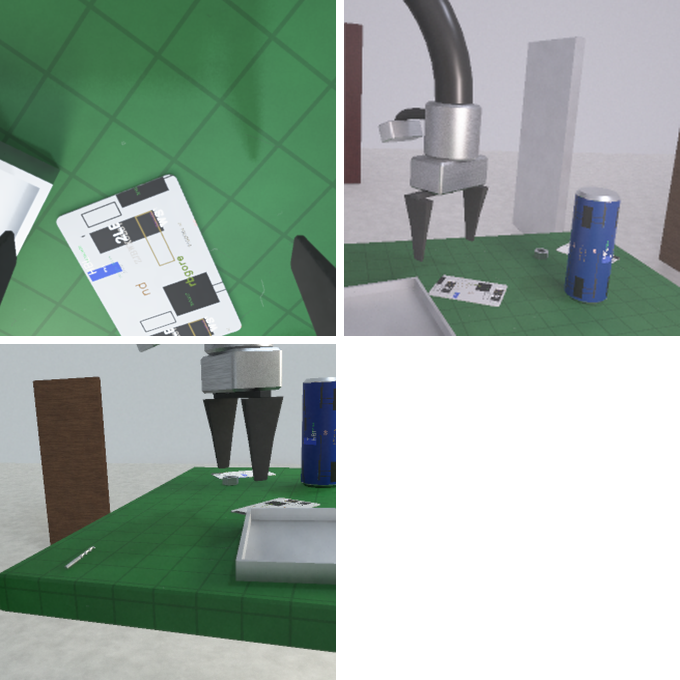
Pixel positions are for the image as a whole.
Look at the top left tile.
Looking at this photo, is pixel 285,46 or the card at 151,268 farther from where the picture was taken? the card at 151,268
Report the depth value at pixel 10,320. 20.6 centimetres
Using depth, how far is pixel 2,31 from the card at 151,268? 11.3 centimetres
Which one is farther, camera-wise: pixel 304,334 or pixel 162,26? pixel 304,334
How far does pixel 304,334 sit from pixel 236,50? 13.7 centimetres
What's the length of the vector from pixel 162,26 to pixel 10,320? 14.9 centimetres
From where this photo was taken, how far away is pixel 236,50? 16.2 centimetres
